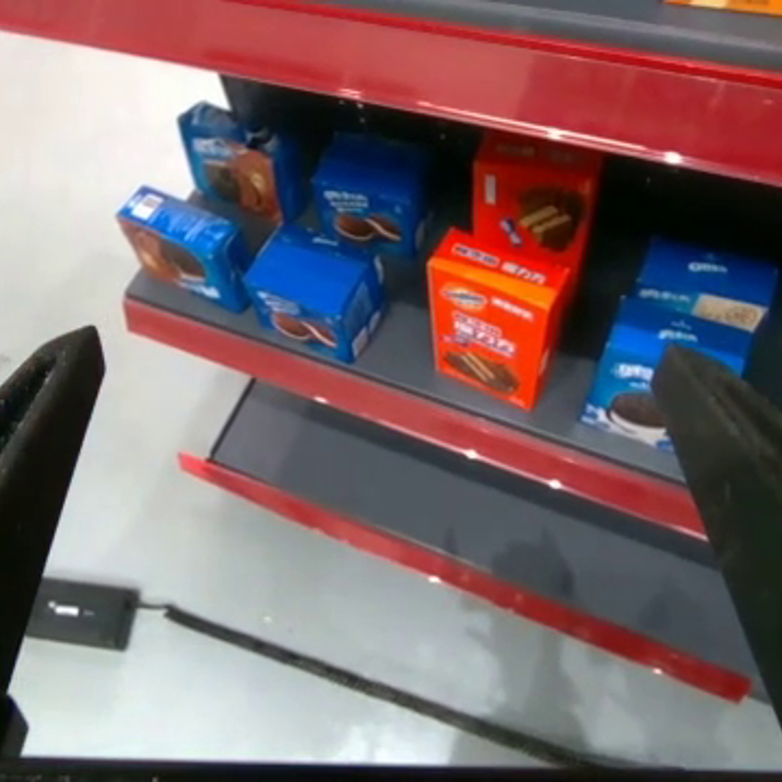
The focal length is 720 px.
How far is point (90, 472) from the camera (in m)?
1.28
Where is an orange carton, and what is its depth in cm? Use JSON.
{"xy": [498, 292], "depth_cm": 53.7}
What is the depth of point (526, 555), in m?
1.04
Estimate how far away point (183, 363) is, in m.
1.33
